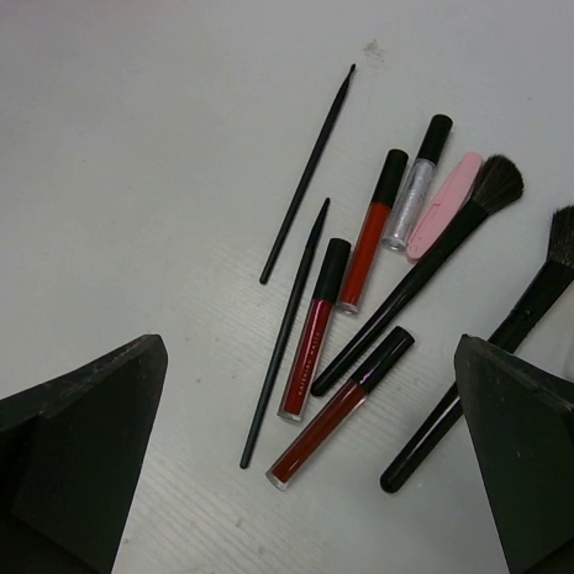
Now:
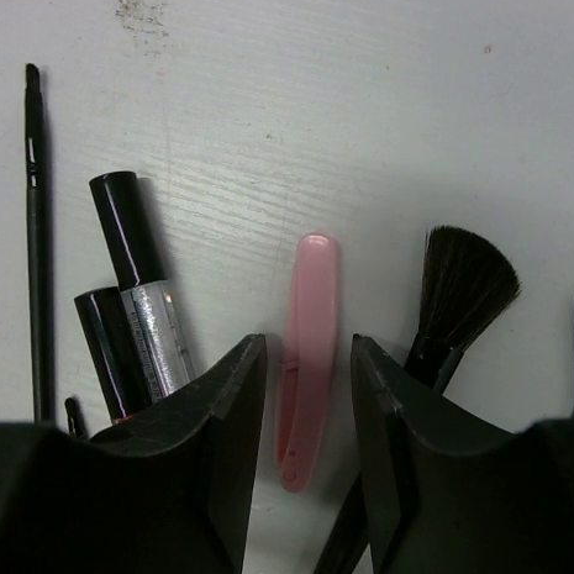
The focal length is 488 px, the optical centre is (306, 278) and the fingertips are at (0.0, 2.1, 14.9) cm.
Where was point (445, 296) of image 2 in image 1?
[488, 184]
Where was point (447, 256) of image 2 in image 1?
[493, 167]
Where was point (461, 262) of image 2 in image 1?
[499, 169]
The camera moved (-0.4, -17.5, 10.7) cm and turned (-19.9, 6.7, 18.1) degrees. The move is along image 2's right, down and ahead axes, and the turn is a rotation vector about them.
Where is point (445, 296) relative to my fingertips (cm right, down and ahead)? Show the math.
In image 1: (488, 184)
Lens distortion: small
Without the rotation = (488, 184) rotated by (19.9, -6.7, -18.1) degrees = (378, -56)
Disparity in y = -56 − 296 = -352 px
Pixels from centre = -56 − 278 = -334 px
Depth = (focal length × move down − pixels from centre × move ahead) ÷ disparity = (488 × (-17.5) − (-334) × 10.7) ÷ (-352) = (-8540 − (-3573.8)) ÷ (-352) = -4966.2 ÷ (-352) = 14.1 cm
Right of the camera = (x − centre x) × depth ÷ focal length = (445 − 306) × 14.1 ÷ 488 = 4.0 cm
Down from the camera = (y − centre y) × depth ÷ focal length = (296 − 278) × 14.1 ÷ 488 = 0.5 cm
From the fingertips = (right, down, depth) − fingertips = (4.0, 0.5, 14.1) − (0.0, 2.1, 14.9) = (4.0, -1.6, -0.8) cm
Between the fingers? maybe
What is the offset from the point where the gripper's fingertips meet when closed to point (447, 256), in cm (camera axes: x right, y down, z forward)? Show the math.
In image 1: (493, 167)
Lens distortion: small
Without the rotation = (493, 167) rotated by (19.9, -6.7, -18.1) degrees = (379, -80)
Disparity in y = -80 − 256 = -336 px
Pixels from centre = -80 − 278 = -358 px
Depth = (focal length × move down − pixels from centre × move ahead) ÷ disparity = (488 × (-17.5) − (-358) × 10.7) ÷ (-336) = (-8540 − (-3830.6)) ÷ (-336) = -4709.4 ÷ (-336) = 14.0 cm
Right of the camera = (x − centre x) × depth ÷ focal length = (447 − 306) × 14.0 ÷ 488 = 4.0 cm
Down from the camera = (y − centre y) × depth ÷ focal length = (256 − 278) × 14.0 ÷ 488 = -0.6 cm
From the fingertips = (right, down, depth) − fingertips = (4.0, -0.6, 14.0) − (0.0, 2.1, 14.9) = (4.0, -2.7, -0.9) cm
Between the fingers? no
